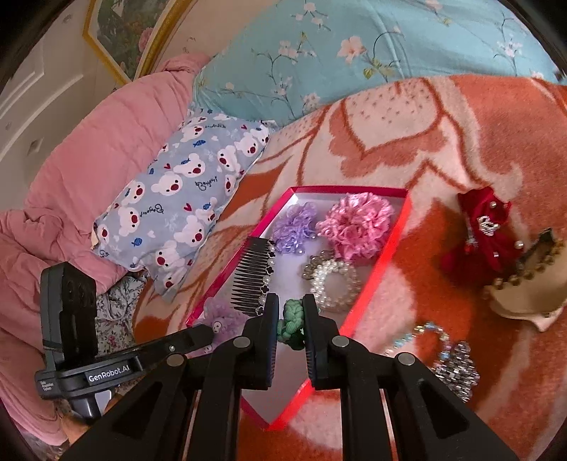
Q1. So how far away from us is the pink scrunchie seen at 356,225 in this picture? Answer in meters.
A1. roughly 0.214 meters

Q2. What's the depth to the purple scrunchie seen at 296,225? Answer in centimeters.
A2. roughly 28.3 centimeters

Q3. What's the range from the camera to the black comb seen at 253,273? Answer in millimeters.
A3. roughly 279 millimeters

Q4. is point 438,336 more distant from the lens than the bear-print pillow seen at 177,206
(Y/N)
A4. N

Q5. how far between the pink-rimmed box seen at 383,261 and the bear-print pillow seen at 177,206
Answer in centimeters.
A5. roughly 42.2 centimeters

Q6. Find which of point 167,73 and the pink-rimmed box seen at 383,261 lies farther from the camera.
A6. point 167,73

